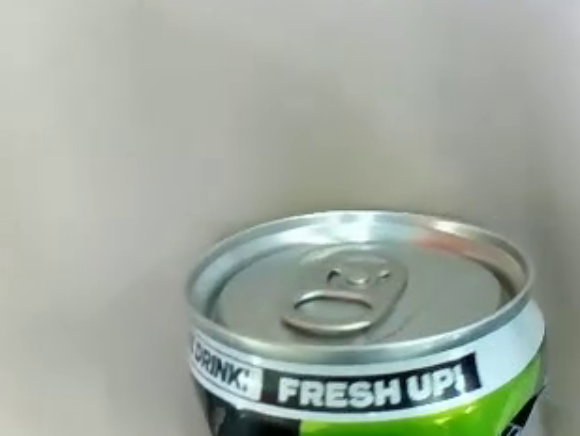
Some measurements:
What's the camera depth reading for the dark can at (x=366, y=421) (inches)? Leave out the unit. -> 3.7
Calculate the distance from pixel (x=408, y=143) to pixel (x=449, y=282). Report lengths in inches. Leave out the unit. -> 1.2
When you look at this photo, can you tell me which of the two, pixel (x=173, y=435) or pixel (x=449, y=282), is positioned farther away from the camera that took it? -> pixel (x=173, y=435)
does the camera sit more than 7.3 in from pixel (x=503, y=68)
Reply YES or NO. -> NO
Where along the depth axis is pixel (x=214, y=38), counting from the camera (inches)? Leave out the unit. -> 4.8
